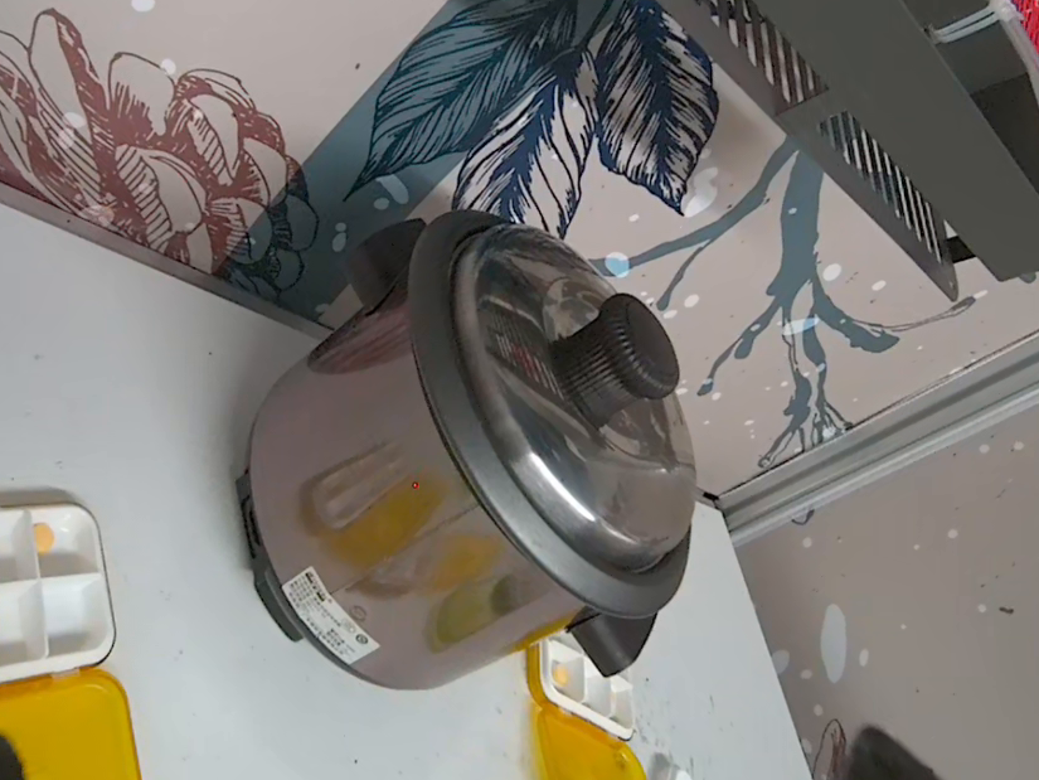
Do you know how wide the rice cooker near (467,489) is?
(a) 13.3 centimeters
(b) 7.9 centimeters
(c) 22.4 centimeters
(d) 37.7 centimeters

c

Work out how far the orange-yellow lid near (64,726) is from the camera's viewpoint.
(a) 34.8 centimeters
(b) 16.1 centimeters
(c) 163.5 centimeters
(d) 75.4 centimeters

a

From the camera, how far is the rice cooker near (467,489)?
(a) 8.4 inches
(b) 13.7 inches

b

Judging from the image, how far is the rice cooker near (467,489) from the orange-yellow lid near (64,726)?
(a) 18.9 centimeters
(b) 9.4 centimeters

a

